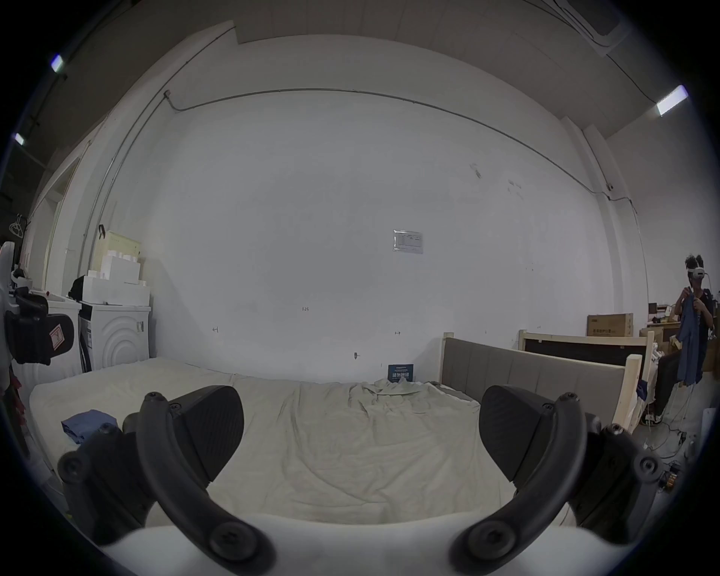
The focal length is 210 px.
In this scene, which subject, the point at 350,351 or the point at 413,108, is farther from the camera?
the point at 413,108

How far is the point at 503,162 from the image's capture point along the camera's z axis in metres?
1.727

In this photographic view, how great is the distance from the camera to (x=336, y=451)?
538 millimetres

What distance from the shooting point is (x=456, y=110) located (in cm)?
176.2

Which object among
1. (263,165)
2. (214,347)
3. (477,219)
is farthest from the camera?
(477,219)

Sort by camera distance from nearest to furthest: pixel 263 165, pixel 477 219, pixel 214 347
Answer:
pixel 214 347, pixel 263 165, pixel 477 219

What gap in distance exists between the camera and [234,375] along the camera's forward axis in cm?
108.2

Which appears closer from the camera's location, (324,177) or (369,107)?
(324,177)

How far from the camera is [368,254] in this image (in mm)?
1418

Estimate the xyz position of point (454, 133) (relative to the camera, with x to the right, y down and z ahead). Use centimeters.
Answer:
(97.9, -160.0, 168.1)

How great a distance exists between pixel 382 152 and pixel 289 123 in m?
0.882

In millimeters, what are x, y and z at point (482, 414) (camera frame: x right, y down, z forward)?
(58, 60, 79)

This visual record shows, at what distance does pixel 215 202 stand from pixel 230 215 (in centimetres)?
21.6

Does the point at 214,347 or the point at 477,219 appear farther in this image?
the point at 477,219

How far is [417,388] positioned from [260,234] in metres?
1.416

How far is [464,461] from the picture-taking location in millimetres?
448

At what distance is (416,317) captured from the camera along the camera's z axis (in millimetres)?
1406

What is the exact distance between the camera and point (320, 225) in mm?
1401

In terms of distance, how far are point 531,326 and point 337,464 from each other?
6.403 ft

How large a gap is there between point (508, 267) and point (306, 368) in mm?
1789

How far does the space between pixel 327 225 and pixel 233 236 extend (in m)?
0.686

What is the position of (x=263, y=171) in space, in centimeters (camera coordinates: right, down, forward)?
(-74.9, -90.6, 139.5)

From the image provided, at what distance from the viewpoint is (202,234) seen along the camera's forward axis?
129.3 centimetres
